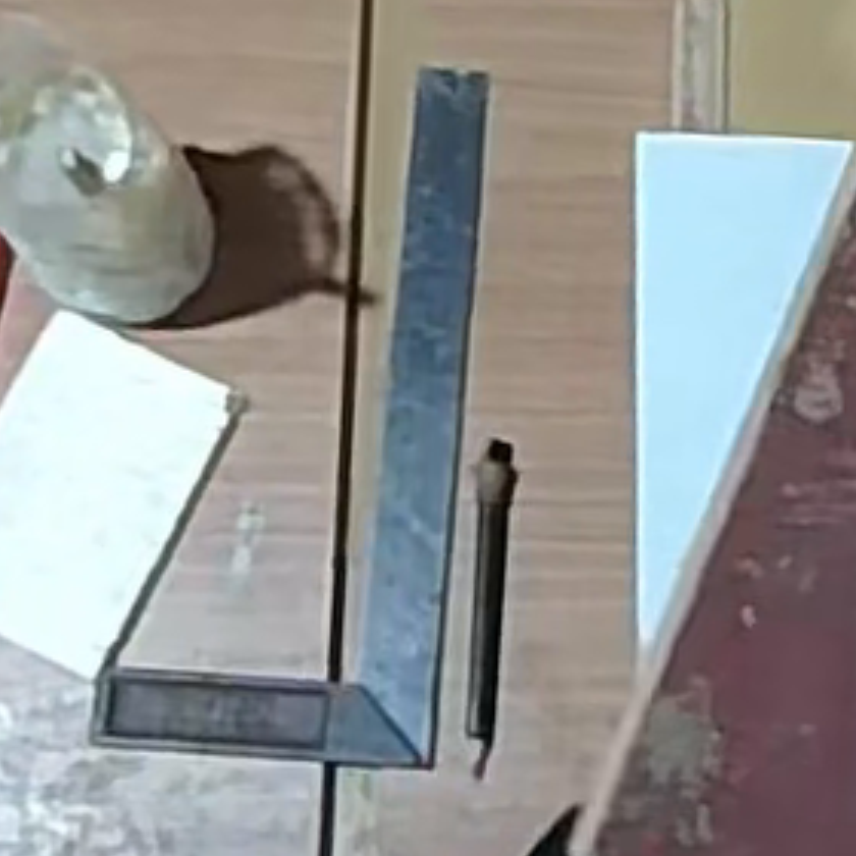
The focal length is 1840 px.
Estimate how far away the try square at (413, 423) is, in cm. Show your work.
Opposite edges: (423, 70), (359, 766)
True span ≈ 24.2 cm
Span in the image = √((423 - 359)² + (766 - 70)²) = 699 px
Distance = focal length × true span / span in the image = 1840 × 24.2 / 699 = 63.7 cm
